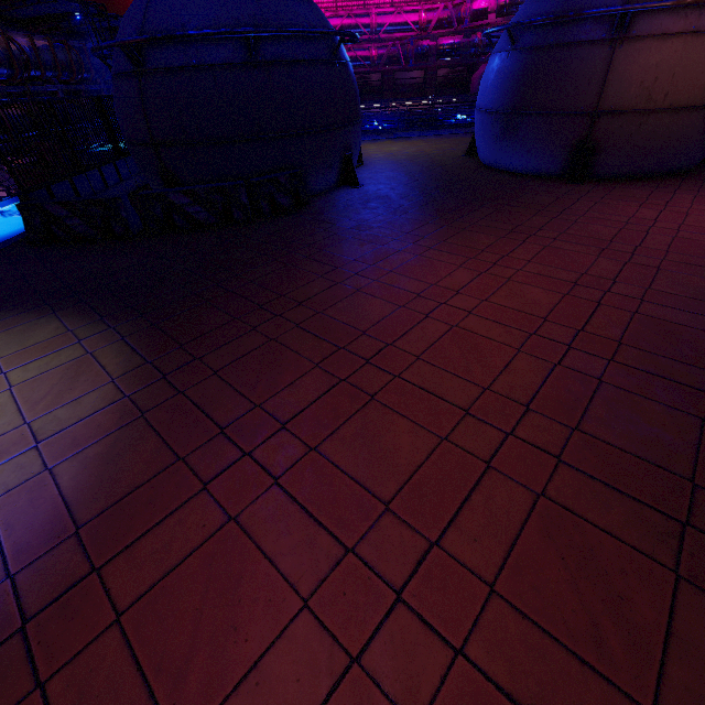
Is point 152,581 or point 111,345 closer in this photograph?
point 152,581

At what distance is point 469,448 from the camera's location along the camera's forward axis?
3.25 m

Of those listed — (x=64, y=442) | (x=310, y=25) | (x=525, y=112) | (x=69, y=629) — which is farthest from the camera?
(x=525, y=112)

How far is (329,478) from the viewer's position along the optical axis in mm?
3084

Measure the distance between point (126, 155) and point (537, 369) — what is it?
606 inches

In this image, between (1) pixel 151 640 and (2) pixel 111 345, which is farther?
(2) pixel 111 345

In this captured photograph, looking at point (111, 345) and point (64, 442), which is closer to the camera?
point (64, 442)

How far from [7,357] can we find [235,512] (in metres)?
4.43

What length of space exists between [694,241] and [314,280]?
7.15 metres

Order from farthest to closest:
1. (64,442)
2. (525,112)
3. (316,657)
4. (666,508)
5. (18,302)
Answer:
1. (525,112)
2. (18,302)
3. (64,442)
4. (666,508)
5. (316,657)

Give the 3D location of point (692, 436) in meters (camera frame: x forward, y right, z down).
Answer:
(3.22, 3.10, 0.77)

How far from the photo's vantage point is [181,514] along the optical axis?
289cm

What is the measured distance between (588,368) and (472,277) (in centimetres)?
253

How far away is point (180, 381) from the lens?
13.9 ft

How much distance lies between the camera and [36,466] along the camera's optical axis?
3.36 meters

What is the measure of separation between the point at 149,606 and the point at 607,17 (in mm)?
14289

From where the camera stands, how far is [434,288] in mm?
5738

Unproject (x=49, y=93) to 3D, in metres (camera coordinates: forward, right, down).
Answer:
(20.36, -17.53, -14.98)

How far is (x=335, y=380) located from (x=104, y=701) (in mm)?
2930

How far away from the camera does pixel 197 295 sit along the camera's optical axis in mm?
5980

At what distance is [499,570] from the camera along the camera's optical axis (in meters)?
2.45

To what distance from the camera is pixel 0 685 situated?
6.90ft

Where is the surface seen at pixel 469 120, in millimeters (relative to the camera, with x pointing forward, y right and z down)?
(33094, 11014, -21769)
